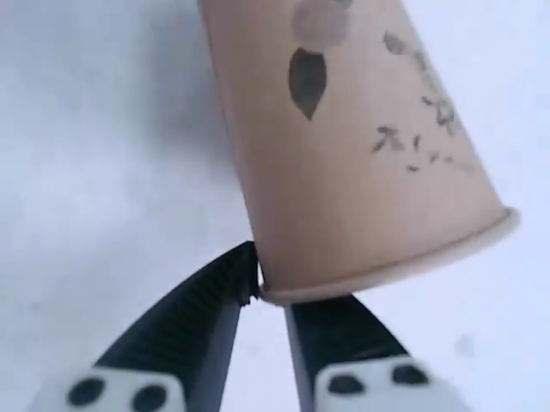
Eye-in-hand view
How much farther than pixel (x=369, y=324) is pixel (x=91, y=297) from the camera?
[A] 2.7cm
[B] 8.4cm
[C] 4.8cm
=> [B] 8.4cm
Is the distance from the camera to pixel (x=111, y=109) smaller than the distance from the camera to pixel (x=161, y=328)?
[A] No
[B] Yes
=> [A] No
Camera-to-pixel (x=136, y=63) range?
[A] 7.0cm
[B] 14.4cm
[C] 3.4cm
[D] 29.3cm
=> [B] 14.4cm
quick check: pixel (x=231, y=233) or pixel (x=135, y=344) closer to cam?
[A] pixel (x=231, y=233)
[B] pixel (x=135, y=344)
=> [B] pixel (x=135, y=344)
